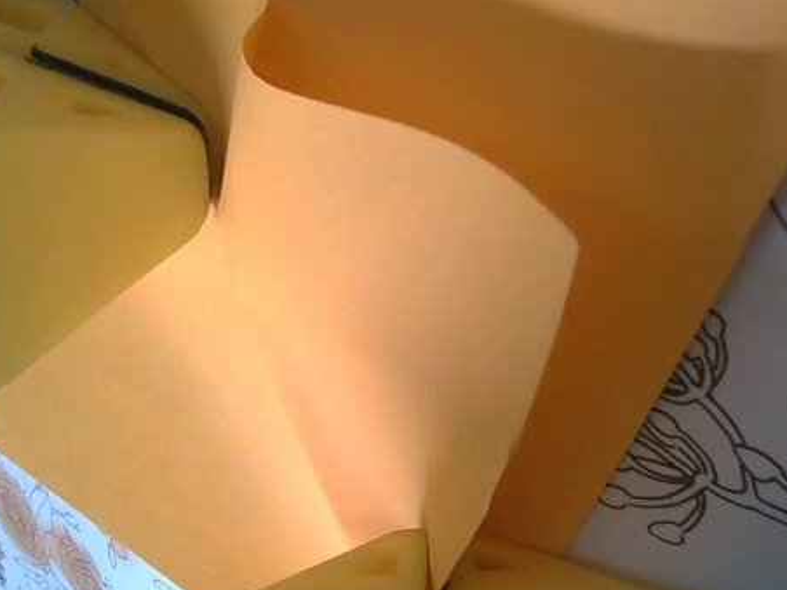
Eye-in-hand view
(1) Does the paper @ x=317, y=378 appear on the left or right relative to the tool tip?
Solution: left
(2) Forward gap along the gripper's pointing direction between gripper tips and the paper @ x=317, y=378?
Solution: 0.010 meters
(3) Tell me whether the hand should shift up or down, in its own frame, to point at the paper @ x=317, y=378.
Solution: up
